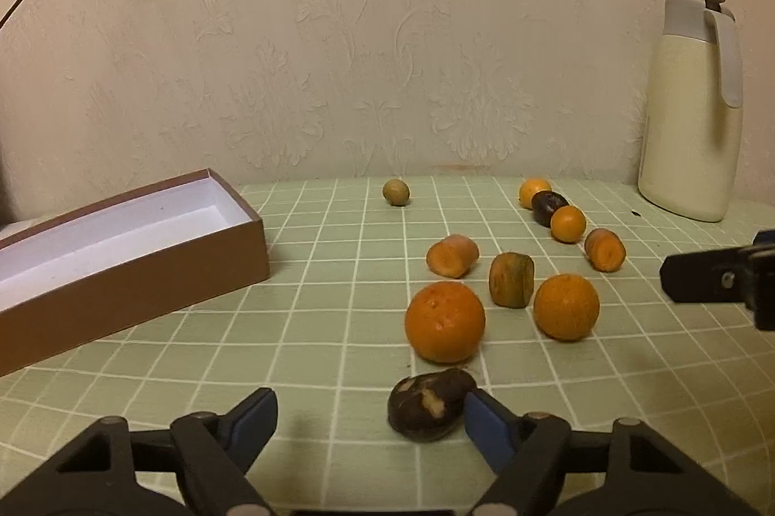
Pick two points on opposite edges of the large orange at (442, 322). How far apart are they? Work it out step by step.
True span ≈ 4.1 cm
Endpoints: (404, 322), (485, 322)
Apparent span = 485 - 404 = 81 px
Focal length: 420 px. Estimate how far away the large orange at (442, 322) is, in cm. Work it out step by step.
Distance = focal length · true span / apparent span = 420 · 4.1 / 81 = 21.3 cm
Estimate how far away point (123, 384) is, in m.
0.208
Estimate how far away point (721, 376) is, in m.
0.182
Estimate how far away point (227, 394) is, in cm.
20.3
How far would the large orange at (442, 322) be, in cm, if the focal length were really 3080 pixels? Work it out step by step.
Distance = focal length · true span / apparent span = 3080 · 4.1 / 81 = 155.9 cm
